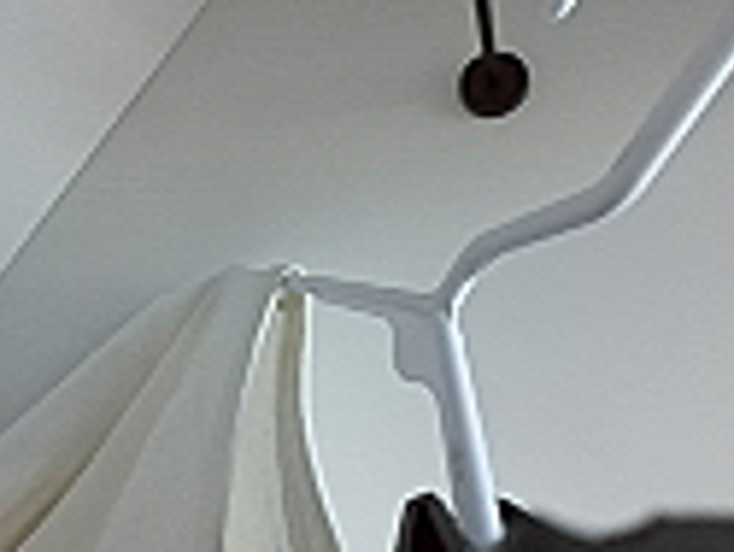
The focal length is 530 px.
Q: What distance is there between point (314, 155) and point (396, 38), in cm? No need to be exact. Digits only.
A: 9
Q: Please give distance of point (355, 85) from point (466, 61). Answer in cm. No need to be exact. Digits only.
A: 7
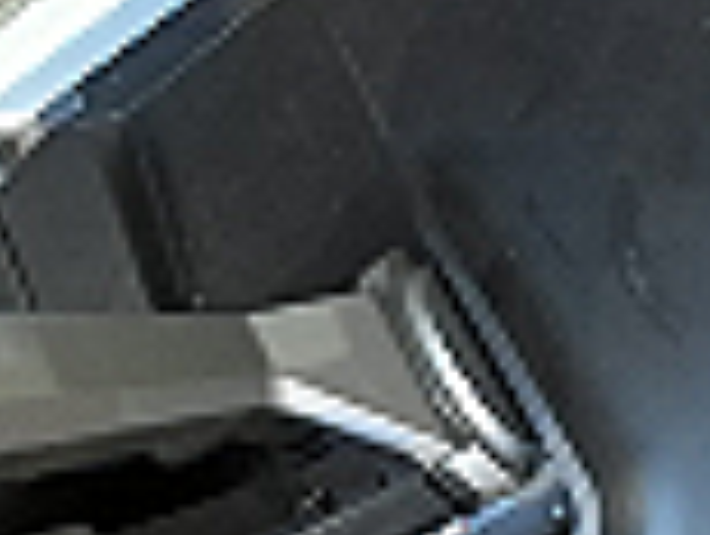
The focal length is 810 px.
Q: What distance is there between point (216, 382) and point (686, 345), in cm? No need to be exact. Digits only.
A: 24
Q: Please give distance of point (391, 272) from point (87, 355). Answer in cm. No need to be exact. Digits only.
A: 18
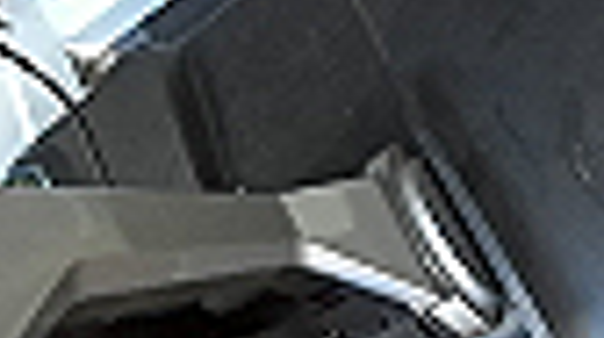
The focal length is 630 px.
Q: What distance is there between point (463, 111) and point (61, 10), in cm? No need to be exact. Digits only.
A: 69
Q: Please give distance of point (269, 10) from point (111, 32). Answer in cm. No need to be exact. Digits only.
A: 44
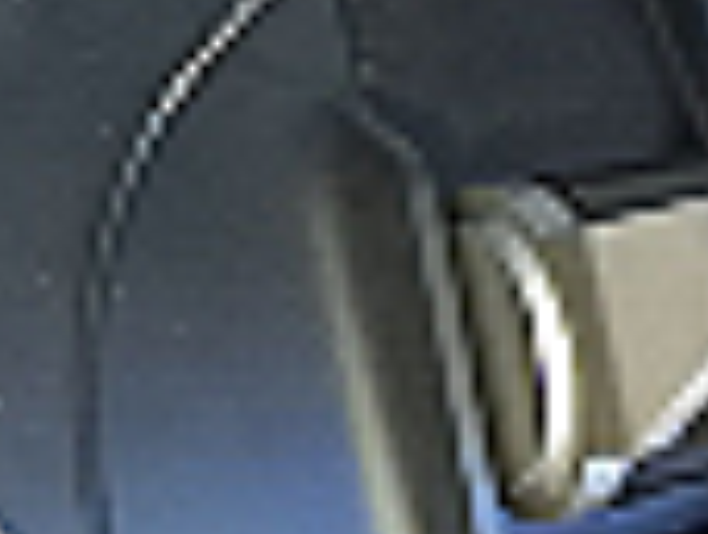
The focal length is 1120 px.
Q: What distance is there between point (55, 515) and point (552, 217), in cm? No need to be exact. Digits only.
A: 20
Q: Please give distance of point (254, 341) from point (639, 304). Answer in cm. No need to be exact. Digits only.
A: 15
